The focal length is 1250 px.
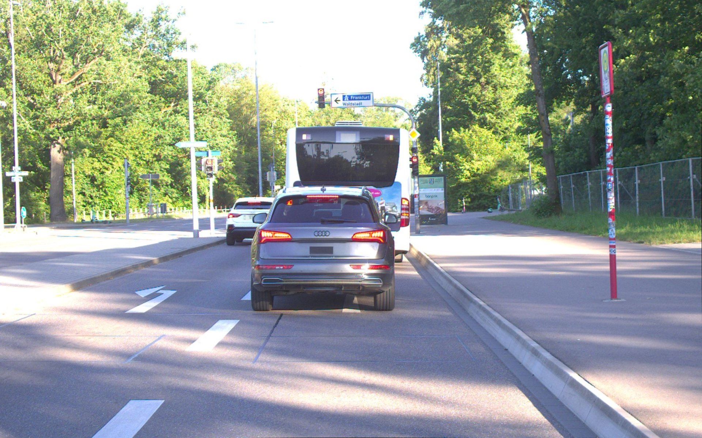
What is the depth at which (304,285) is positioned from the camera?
15.6 meters

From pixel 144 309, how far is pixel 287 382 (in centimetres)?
684

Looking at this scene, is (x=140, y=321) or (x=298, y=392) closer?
(x=298, y=392)

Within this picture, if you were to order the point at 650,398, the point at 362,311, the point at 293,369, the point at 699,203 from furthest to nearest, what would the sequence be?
the point at 699,203
the point at 362,311
the point at 293,369
the point at 650,398

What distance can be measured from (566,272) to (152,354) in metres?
10.0

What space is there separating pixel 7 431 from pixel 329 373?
3.34 meters

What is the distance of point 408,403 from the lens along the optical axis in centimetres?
923

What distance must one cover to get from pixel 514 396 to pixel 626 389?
44.9 inches

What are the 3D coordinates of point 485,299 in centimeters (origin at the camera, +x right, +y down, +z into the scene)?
(179, 111, 1651)

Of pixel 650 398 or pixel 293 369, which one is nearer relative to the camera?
pixel 650 398

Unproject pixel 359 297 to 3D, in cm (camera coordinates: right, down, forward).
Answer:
(14, 107, 1630)

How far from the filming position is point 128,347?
41.4ft

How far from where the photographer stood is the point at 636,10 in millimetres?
52575

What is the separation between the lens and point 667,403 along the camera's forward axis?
26.7ft

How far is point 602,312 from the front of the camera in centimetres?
1404

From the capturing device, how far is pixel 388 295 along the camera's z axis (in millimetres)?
16106

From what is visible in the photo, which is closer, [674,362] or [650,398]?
[650,398]

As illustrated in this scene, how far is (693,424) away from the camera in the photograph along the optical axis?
743 centimetres

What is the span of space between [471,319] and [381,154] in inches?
390

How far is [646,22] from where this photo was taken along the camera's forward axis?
50952 millimetres

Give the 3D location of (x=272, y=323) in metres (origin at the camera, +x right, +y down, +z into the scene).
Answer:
(-0.91, 1.31, 15.05)

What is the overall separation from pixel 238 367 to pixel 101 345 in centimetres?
221

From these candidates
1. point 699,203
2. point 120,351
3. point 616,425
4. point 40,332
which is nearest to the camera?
point 616,425
